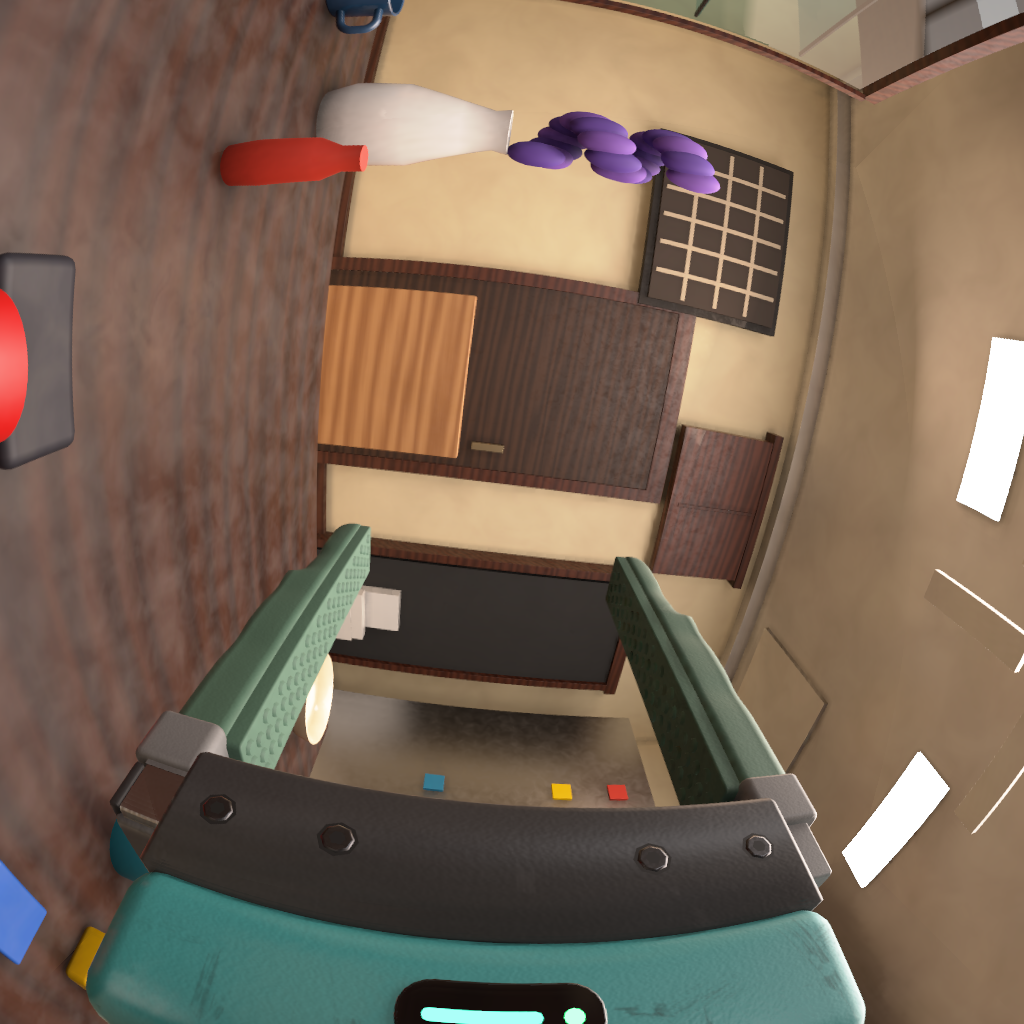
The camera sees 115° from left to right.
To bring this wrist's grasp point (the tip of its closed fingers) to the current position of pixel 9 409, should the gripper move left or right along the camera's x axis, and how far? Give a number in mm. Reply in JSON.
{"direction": "left", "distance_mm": 188}

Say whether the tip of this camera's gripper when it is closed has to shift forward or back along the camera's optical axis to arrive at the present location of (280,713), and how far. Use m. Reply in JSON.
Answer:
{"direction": "back", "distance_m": 0.080}

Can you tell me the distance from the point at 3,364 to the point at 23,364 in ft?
0.035

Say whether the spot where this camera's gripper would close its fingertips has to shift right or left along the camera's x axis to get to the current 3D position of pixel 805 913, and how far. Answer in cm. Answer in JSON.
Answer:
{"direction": "right", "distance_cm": 4.2}

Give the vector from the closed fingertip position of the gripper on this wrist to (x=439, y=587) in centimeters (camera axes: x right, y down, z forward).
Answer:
(-42.3, 43.0, 281.1)

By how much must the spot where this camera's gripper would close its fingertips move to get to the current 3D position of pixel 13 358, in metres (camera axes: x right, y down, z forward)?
(-0.181, -0.075, -0.047)

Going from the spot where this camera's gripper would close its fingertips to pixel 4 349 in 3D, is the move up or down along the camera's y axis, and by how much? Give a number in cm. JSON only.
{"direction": "up", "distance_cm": 7.8}

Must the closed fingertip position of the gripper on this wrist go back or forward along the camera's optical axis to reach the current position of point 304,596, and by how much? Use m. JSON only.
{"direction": "back", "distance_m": 0.054}

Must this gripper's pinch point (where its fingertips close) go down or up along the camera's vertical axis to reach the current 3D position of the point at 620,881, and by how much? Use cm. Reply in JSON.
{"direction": "down", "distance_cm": 2.5}

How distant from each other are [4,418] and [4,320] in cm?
3.8

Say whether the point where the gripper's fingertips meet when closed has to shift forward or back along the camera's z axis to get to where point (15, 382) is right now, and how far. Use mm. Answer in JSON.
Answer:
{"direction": "back", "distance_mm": 43}

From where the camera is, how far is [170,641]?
0.376m

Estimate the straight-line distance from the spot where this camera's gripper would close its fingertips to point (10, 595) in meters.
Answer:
0.281

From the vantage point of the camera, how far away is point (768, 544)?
9.686 feet

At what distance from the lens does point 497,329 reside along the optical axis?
250.6 cm

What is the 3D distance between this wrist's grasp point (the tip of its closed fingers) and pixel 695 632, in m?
0.071

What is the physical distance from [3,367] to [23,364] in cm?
1.1

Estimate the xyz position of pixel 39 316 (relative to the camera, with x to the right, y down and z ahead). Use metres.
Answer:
(-0.216, -0.090, 0.149)

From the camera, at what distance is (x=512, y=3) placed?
6.163 feet

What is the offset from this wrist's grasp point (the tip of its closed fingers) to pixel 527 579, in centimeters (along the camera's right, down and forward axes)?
(9.8, 37.9, 280.5)
